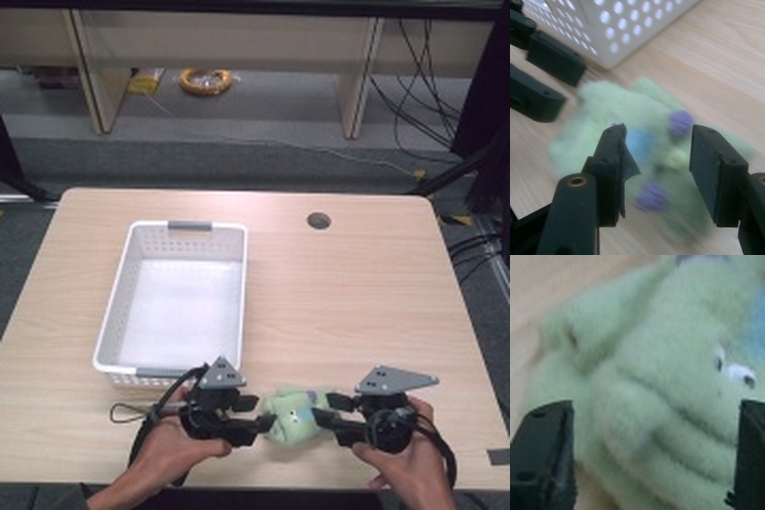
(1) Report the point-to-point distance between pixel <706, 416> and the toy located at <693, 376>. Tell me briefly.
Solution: Roughly 1.1 centimetres in a straight line.
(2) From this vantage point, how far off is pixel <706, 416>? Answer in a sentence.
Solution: It's roughly 12.7 centimetres from the lens.
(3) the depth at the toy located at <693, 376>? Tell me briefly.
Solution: 12.7 centimetres or so.
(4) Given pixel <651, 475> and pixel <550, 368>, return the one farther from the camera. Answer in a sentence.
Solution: Pixel <550, 368> is the more distant one.
